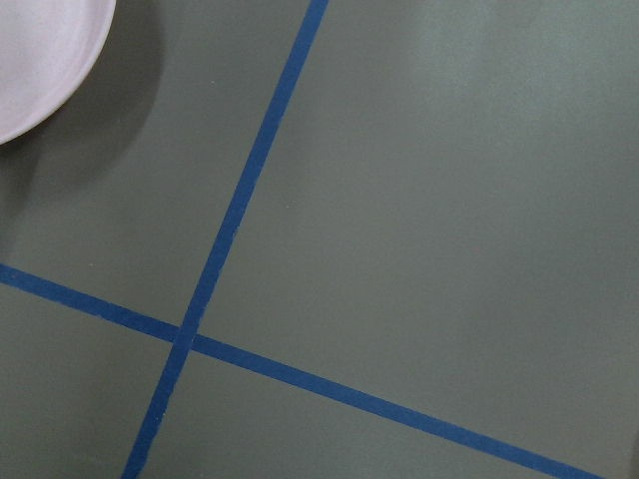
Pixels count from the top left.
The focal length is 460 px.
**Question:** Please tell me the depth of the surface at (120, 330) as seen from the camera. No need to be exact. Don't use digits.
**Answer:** twenty-seven centimetres

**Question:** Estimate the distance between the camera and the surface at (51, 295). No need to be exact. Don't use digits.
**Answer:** twenty-six centimetres

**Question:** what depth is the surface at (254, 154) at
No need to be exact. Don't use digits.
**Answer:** twenty-seven centimetres

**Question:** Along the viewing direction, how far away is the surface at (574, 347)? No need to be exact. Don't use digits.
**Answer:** thirty centimetres

